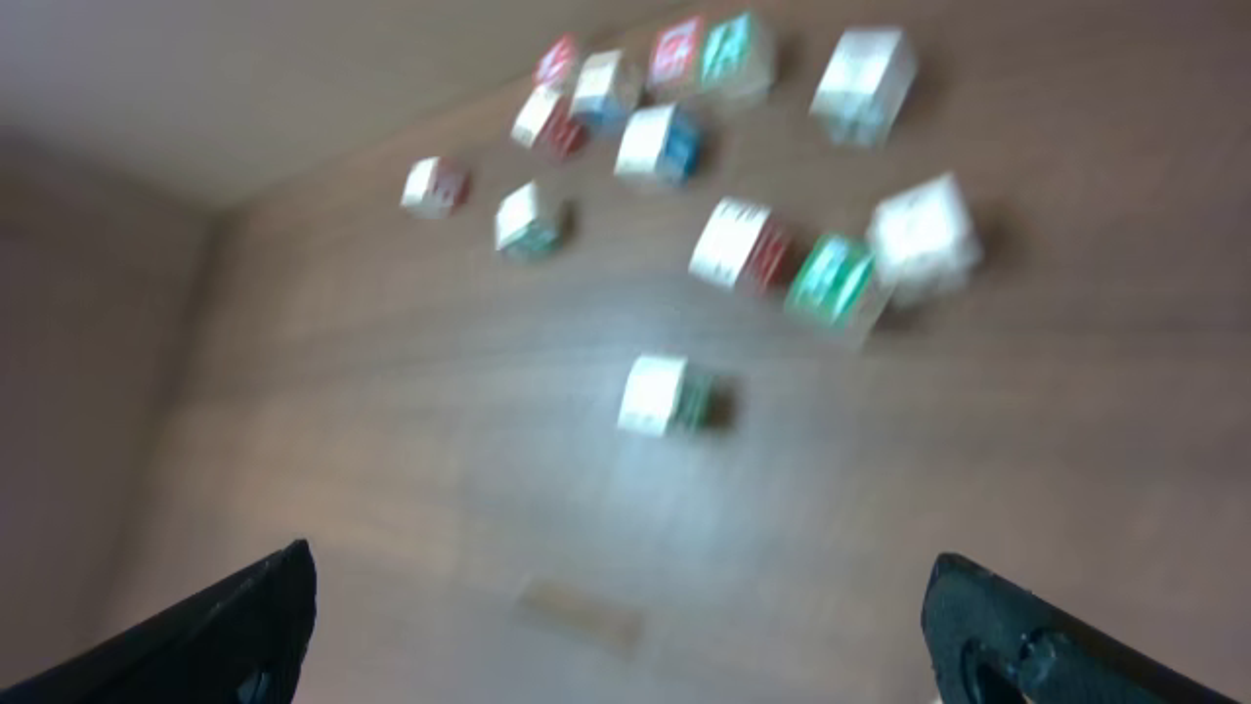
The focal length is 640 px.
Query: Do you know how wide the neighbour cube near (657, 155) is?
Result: 4.6 cm.
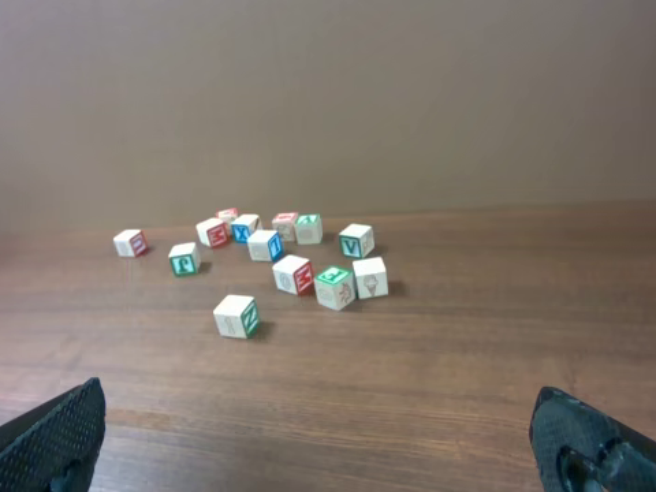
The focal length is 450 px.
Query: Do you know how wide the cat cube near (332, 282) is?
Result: 3.8 cm.
